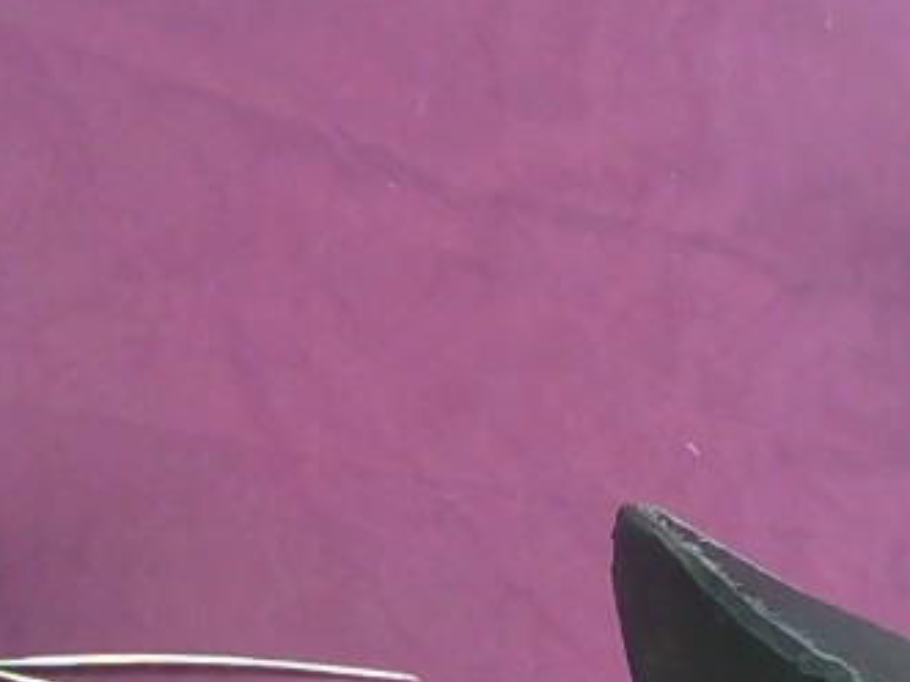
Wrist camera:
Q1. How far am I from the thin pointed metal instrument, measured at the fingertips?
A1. Looks like 11.2 centimetres.

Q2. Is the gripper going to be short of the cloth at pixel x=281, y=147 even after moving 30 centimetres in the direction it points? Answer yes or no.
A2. No

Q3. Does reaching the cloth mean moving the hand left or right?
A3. Confirmed: left.

